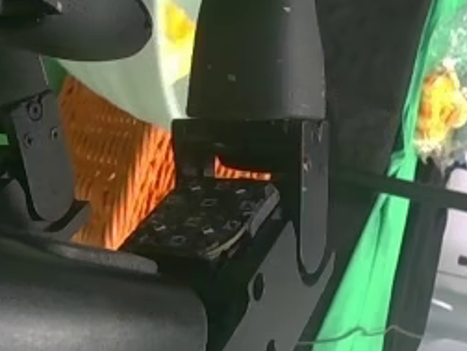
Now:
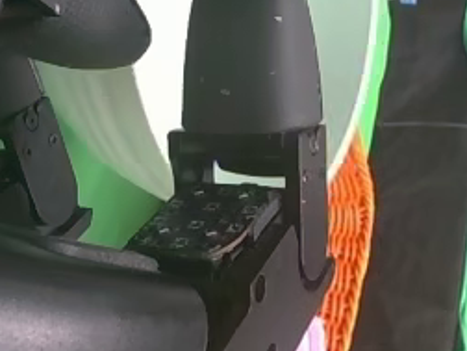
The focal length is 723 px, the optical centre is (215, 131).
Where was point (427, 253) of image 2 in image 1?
[377, 57]
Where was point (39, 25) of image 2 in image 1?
on the gripper
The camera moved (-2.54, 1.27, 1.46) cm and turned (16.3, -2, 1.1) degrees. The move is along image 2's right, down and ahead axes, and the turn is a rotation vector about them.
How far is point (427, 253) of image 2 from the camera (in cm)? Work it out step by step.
Same point in image 1: (377, 57)
Lens distortion: small
Corrected for the turn = (377, 57) rotated by (-16.3, 2, -1.1) degrees = (406, 261)
Shift in x = 406 − 427 = -21 px
Pixels from centre = 406 − 215 = 191 px
Depth = (focal length × move right − pixels from centre × move ahead) ÷ shift = (723 × (-2.54) − 191 × 1.46) ÷ (-21) = (-1836.42 − 278.86) ÷ (-21) = -2115.28 ÷ (-21) = 100.7 cm
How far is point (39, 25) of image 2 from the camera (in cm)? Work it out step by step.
Same point in image 1: it moves with the camera, so can't triangulate
Depth by eye ≈ 14.6 cm
